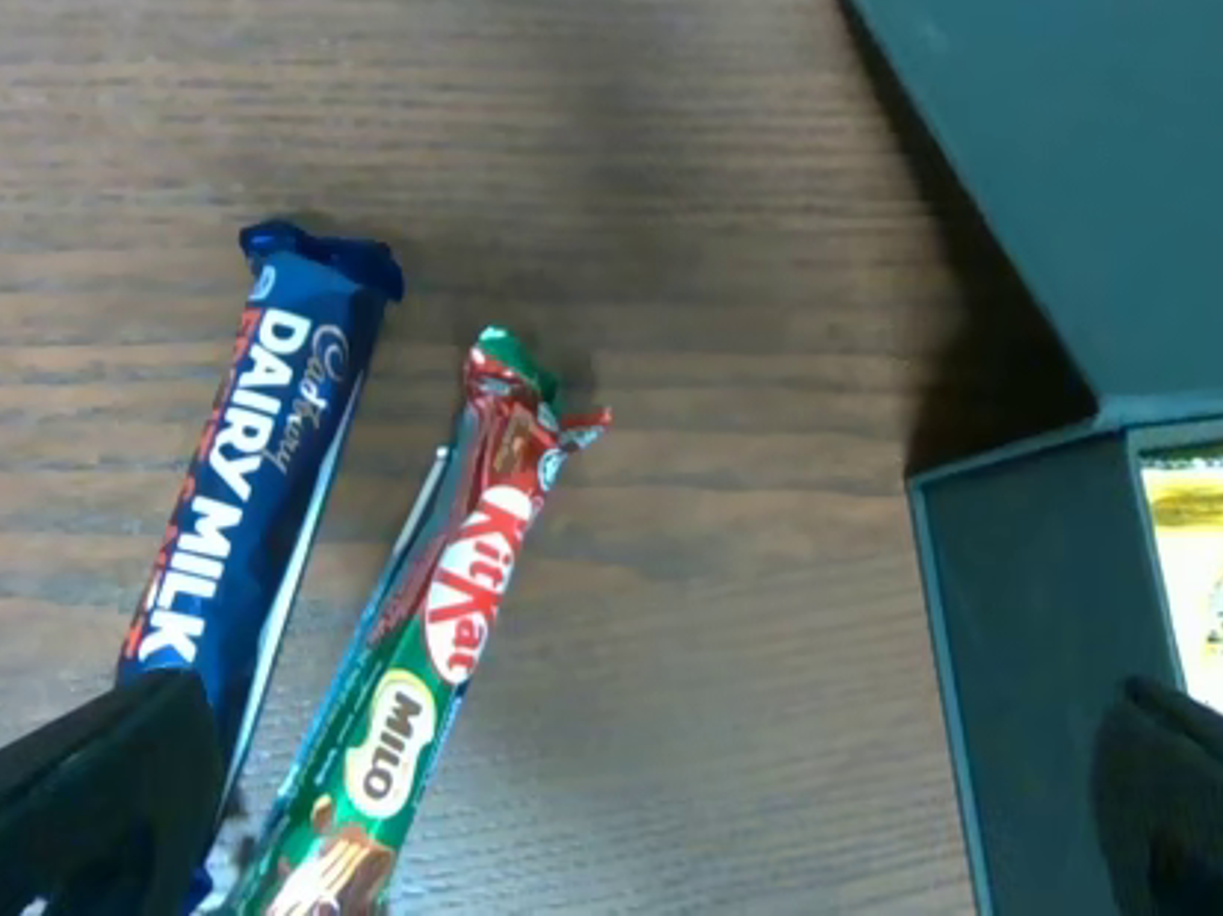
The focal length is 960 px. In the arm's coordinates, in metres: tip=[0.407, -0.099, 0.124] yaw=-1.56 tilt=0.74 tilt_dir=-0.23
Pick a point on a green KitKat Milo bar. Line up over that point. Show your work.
Green KitKat Milo bar: pixel (447, 636)
Spot straight below the gripper: (511, 671)
Offset right in the image: about -0.016 m
Offset up in the image: about 0.007 m
Image right, in the arm's axes = (cos(yaw), sin(yaw)) = (cos(-1.56), sin(-1.56)) = (0.011, -1.000)
Image up, in the arm's axes = (-sin(yaw), cos(yaw)) = (1.000, 0.011)
Move = offset right * image right + offset up * image up = -0.016 * (0.011, -1.000) + 0.007 * (1.000, 0.011) = (0.007, 0.016) m
New position = tip + move = (0.407, -0.099) + (0.007, 0.016) = (0.414, -0.083) m
Distance to move = sqrt(0.007^2 + 0.016^2) = 0.017 m
Lined up already (within 0.02 m)? 0.017 < 0.02, so yes
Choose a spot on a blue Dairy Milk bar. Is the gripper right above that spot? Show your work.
Blue Dairy Milk bar: pixel (255, 489)
Spot straight below the gripper: (511, 671)
Offset right in the image: about -0.057 m
Offset up in the image: about 0.036 m
Image right, in the arm's axes = (cos(yaw), sin(yaw)) = (cos(-1.56), sin(-1.56)) = (0.011, -1.000)
Image up, in the arm's axes = (-sin(yaw), cos(yaw)) = (1.000, 0.011)
Move = offset right * image right + offset up * image up = -0.057 * (0.011, -1.000) + 0.036 * (1.000, 0.011) = (0.035, 0.057) m
New position = tip + move = (0.407, -0.099) + (0.035, 0.057) = (0.442, -0.042) m
Distance to move = sqrt(0.035^2 + 0.057^2) = 0.067 m
Lined up (within 0.02 m)? 0.067 >= 0.02, so no
